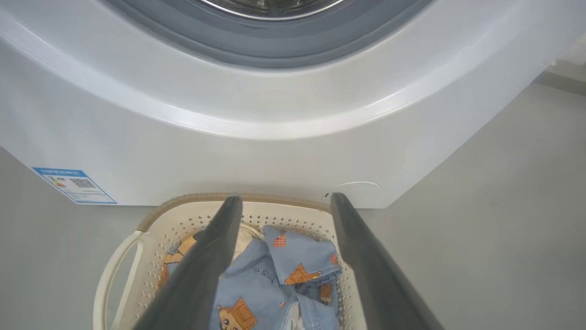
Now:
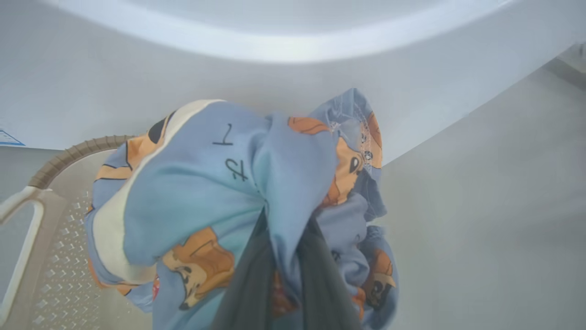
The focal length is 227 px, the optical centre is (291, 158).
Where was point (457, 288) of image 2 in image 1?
[483, 317]
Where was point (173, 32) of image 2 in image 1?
[224, 117]
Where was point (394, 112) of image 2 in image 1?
[386, 155]
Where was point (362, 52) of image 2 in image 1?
[350, 116]
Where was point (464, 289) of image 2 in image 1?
[491, 318]
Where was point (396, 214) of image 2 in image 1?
[412, 244]
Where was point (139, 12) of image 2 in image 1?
[205, 108]
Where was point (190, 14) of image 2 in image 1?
[235, 106]
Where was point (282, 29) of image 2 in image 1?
[293, 108]
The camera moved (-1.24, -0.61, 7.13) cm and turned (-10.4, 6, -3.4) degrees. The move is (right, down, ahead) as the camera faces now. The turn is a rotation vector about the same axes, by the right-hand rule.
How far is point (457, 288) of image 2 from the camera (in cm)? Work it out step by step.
In image 1: (483, 317)
Lens distortion: too large to triangulate
Depth by eye ≈ 38.9 cm
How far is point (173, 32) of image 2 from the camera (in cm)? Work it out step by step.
In image 1: (224, 117)
Lens distortion: small
Corrected for the turn = (224, 117) rotated by (10.4, -6, 3.4) degrees = (197, 65)
Disparity in y = 65 - 32 = 33 px
Pixels from centre = 65 - 158 = -93 px
Depth = (focal length * move down - pixels from centre * move ahead) / disparity = (227 * (-0.61) - (-93) * 7.13) / 33 = (-138.47 - (-663.09)) / 33 = 524.62 / 33 = 15.9 cm
